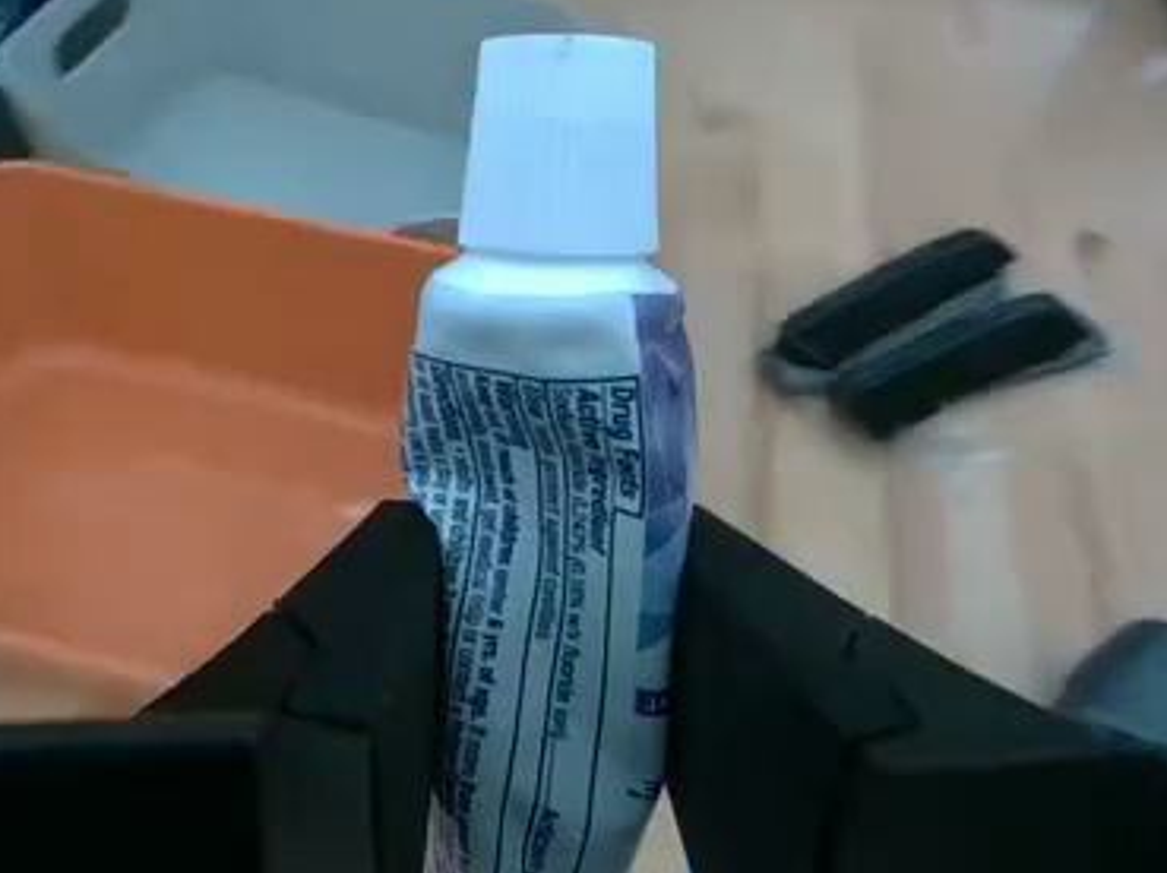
<question>Quick check: width of the white cap in mm?</question>
<answer>Approximately 17 millimeters.</answer>
<question>Along the viewing direction, how far away is the silvery-white tube in mm?</question>
<answer>Approximately 86 millimeters.</answer>
<question>Give the depth of the white cap relative to the camera. (Unit: mm)</question>
<answer>Approximately 92 millimeters.</answer>
